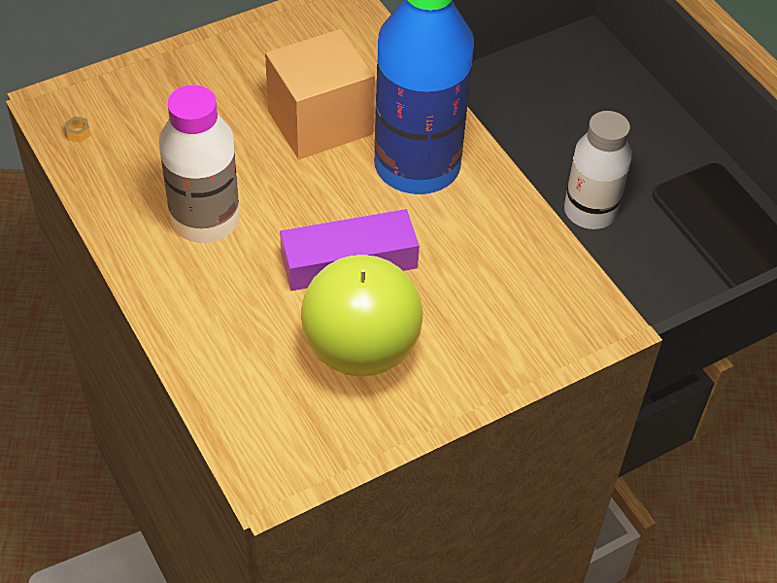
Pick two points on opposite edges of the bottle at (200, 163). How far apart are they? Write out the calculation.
Real span ≈ 4.6 cm
Opposite edges: (163, 168), (234, 159)
Span in the image = sqrt((234 - 163)^2 + (168 - 159)^2) = 72 px
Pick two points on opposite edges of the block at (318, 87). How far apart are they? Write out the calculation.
Real span ≈ 7.6 cm
Opposite edges: (303, 41), (338, 144)
Span in the image = sqrt((338 - 303)^2 + (144 - 41)^2) = 109 px
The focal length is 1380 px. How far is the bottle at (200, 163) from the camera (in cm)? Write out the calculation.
Depth = focal length * real span / span in the image = 1380 * 4.6 / 72 = 88.2 cm
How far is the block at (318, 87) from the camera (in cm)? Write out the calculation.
Depth = focal length * real span / span in the image = 1380 * 7.6 / 109 = 96.2 cm
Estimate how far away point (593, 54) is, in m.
1.211
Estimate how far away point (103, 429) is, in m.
1.267
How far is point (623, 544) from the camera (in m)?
1.219
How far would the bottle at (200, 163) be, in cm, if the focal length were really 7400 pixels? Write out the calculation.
Depth = focal length * real span / span in the image = 7400 * 4.6 / 72 = 472.8 cm
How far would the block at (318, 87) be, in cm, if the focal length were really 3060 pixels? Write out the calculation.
Depth = focal length * real span / span in the image = 3060 * 7.6 / 109 = 213.4 cm
